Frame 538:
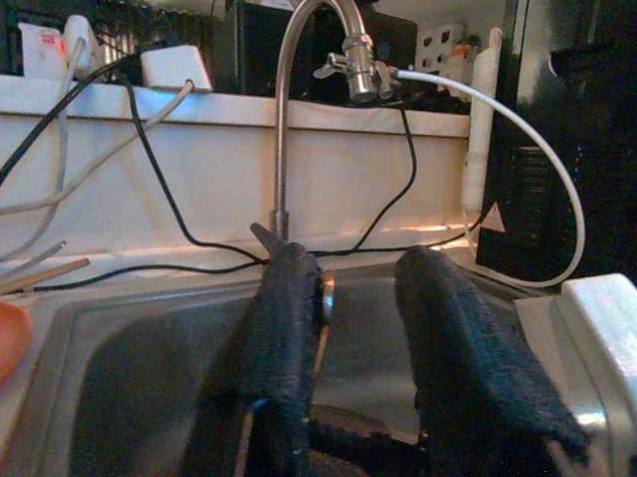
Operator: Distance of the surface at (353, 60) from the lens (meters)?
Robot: 0.360
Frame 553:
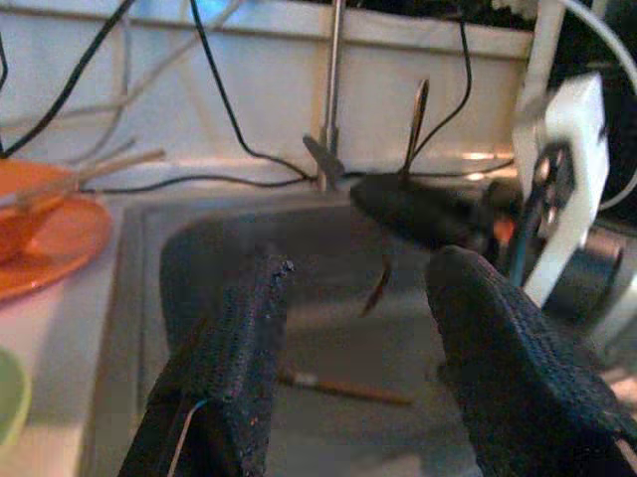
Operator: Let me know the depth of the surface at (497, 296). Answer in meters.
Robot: 0.075
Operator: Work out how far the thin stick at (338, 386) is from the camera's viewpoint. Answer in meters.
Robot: 0.473
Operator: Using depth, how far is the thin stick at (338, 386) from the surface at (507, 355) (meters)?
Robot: 0.435
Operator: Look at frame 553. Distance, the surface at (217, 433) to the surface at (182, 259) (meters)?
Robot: 0.382
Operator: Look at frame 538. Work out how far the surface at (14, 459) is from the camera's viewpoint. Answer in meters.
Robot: 0.231
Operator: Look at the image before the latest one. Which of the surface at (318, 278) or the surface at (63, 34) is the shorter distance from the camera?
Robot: surface at (318, 278)
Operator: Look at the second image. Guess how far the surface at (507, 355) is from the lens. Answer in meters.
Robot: 0.067
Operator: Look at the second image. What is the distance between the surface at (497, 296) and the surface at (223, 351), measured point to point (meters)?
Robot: 0.050
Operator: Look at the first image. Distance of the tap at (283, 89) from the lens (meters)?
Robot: 0.489
